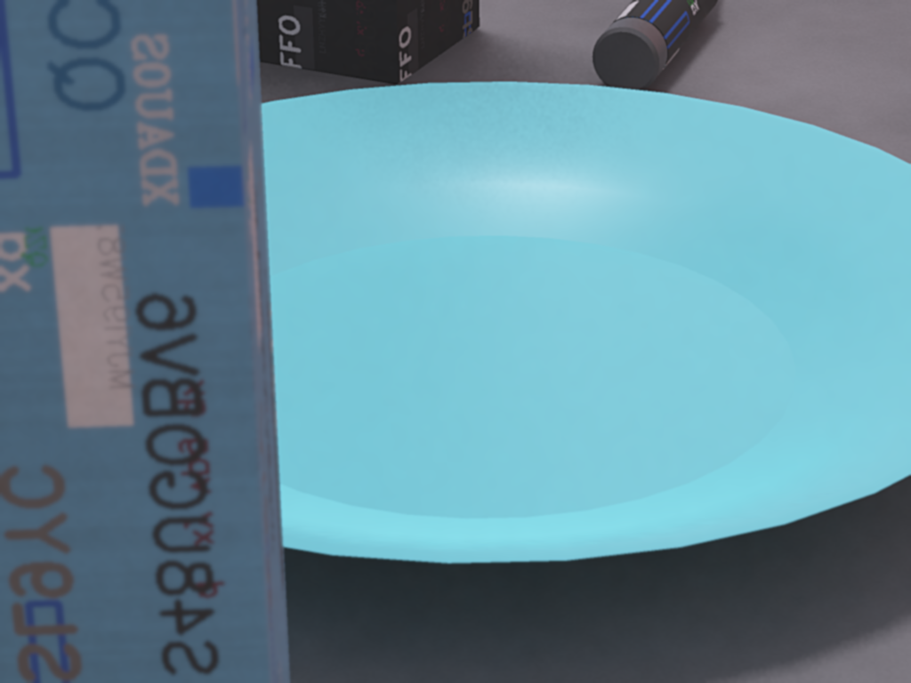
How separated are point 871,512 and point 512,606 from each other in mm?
76

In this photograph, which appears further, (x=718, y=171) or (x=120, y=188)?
(x=718, y=171)

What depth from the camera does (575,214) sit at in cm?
59.6

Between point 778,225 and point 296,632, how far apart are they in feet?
0.59

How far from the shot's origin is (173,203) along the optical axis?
0.26 metres

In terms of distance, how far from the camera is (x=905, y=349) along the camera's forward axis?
51.9 centimetres

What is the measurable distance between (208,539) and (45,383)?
25 mm

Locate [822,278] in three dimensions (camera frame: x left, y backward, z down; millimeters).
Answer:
(-81, -557, -14)

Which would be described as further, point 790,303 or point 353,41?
point 353,41

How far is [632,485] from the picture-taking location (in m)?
0.49

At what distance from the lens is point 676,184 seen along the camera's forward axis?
597 millimetres

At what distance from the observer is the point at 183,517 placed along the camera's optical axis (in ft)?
0.89

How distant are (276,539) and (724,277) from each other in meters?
0.27

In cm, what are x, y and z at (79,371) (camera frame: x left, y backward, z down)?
(3.9, -26.3, 0.3)

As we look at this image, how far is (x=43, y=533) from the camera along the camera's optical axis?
271 mm

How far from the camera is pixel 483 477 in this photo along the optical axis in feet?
1.61

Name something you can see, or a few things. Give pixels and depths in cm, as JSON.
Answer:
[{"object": "plate", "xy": [576, 320], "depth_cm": 55.2}]

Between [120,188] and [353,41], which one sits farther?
[353,41]
